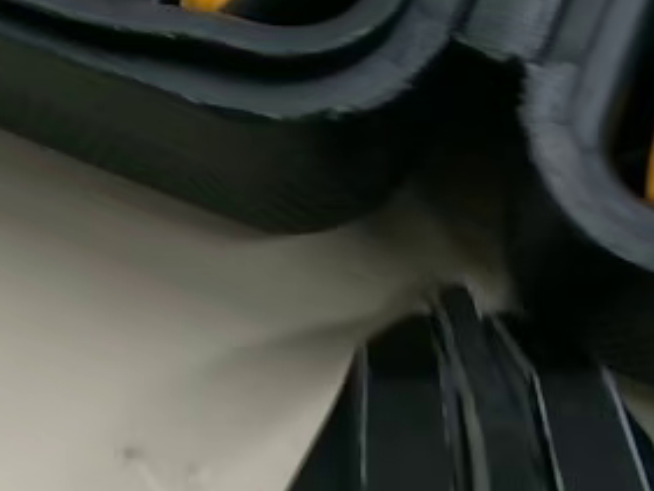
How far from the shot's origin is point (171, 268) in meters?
0.103

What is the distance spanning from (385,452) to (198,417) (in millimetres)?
35

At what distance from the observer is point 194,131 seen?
85 mm

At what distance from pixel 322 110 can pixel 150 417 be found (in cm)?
3.9

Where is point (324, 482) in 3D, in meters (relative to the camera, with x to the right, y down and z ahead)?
(0.000, 0.017, 0.065)

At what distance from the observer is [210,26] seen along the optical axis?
79 mm

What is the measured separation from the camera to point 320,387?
0.316ft

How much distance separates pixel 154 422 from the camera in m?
0.095

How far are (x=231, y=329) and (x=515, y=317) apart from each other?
31 mm

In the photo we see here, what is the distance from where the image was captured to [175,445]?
94mm

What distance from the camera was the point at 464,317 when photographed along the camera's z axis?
8.3 centimetres

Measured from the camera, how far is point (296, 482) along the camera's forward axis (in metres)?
0.066

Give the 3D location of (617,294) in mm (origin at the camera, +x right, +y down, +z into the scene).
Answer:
(23, 4, 72)

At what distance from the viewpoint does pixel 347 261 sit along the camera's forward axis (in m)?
0.103

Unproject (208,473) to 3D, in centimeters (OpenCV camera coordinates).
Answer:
(-1.2, 2.3, 9.2)

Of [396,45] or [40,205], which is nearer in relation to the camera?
[396,45]

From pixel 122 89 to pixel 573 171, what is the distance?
0.130 feet

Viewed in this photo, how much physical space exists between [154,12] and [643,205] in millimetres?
44
